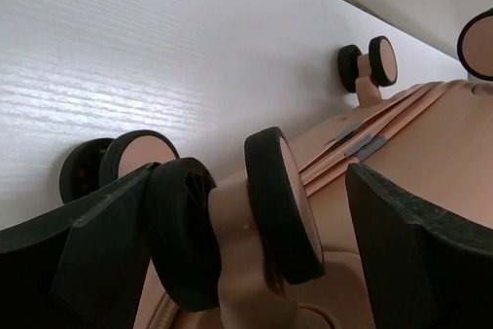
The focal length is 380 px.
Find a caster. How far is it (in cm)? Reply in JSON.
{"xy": [86, 178], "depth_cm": 22.7}
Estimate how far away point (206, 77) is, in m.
0.313
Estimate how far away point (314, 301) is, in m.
0.147
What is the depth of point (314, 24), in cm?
41.6
